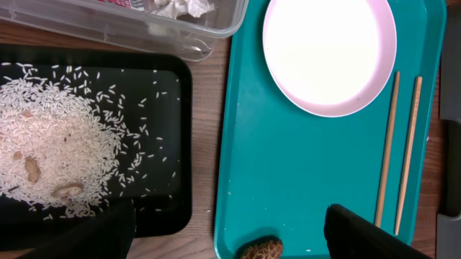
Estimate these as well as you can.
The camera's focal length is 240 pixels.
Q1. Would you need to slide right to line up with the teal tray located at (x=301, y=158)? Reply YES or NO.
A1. YES.

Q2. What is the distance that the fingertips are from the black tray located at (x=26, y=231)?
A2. ~26.8 centimeters.

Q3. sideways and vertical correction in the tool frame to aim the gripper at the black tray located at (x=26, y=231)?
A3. Left 21.3 centimeters, then down 12.9 centimeters.

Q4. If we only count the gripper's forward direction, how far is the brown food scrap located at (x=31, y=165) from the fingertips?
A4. ~12.7 centimeters.

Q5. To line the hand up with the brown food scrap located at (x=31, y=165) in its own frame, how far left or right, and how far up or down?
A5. Left 20.5 centimeters, then down 6.5 centimeters.

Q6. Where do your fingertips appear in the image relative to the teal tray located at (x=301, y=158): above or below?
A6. Below.

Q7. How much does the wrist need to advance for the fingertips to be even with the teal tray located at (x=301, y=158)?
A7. ~19.4 centimeters.

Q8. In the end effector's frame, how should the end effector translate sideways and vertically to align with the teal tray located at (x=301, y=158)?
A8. Right 9.4 centimeters, then down 10.0 centimeters.

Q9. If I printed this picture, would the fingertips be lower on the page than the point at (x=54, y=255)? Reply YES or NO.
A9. NO.

